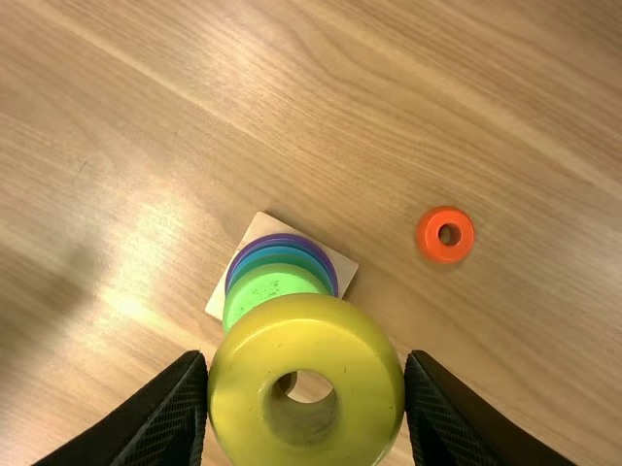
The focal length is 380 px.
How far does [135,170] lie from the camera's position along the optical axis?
0.288 meters

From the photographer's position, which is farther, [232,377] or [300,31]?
[300,31]

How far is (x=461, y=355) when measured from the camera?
299mm

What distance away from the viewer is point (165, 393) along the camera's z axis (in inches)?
2.81

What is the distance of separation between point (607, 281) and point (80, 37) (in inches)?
18.07

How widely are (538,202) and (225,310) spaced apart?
26.3 cm

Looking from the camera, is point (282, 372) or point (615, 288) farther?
point (615, 288)

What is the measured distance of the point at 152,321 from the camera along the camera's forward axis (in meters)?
0.290

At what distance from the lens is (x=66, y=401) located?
288mm

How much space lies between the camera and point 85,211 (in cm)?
28.7

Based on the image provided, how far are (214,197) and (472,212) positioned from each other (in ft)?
0.666

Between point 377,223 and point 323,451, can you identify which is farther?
point 377,223

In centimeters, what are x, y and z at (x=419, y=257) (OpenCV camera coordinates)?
(9.0, 1.8, 29.7)

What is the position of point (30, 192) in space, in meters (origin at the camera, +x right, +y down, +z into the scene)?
(-0.210, -0.032, 0.285)

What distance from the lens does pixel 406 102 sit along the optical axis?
11.60 inches

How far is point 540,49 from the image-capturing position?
0.297 meters

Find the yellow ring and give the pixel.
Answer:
(244, 380)

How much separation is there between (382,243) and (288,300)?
0.701 feet
